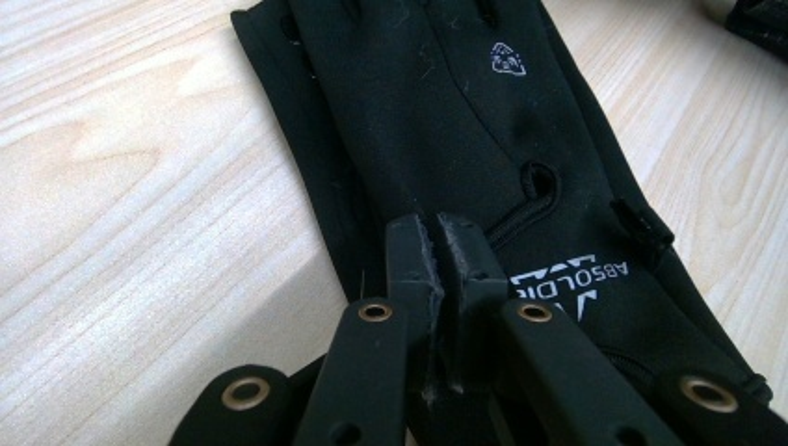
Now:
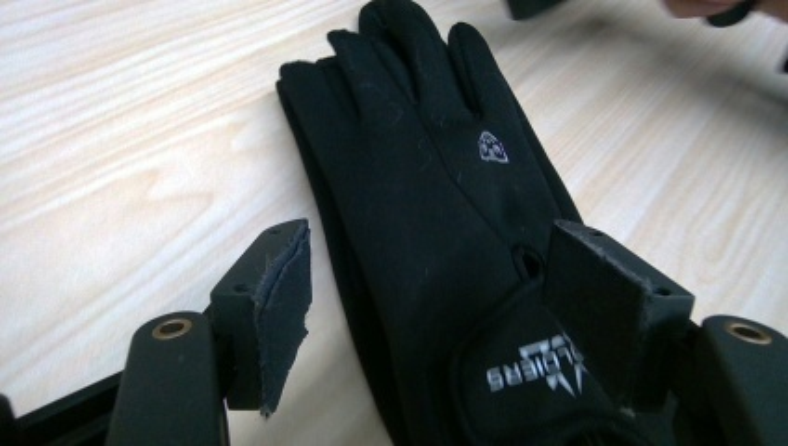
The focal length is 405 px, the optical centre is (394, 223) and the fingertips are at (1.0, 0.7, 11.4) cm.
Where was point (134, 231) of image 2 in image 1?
[58, 200]
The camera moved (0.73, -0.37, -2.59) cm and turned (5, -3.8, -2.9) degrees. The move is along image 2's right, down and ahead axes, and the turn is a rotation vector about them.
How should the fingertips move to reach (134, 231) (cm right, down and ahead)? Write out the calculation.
In image 1: (58, 200)
Lens distortion: small
With the camera's turn undone = (58, 200) rotated by (-5, 3.8, 2.9) degrees = (102, 220)
Shift in x = 102 - 134 = -32 px
Pixels from centre = 102 - 394 = -292 px
Depth = (focal length * move right - pixels from centre * move ahead) / shift = (405 * 0.73 - (-292) * (-2.59)) / (-32) = (295.65 - 756.28) / (-32) = -460.63 / (-32) = 14.4 cm
Right of the camera = (x - centre x) * depth / focal length = (134 - 394) * 14.4 / 405 = -9.2 cm
Down from the camera = (y - centre y) * depth / focal length = (231 - 223) * 14.4 / 405 = 0.3 cm
From the fingertips = (right, down, depth) - fingertips = (-9.2, 0.3, 14.4) - (1.0, 0.7, 11.4) = (-10.2, -0.4, 3.0) cm
Between the fingers? no
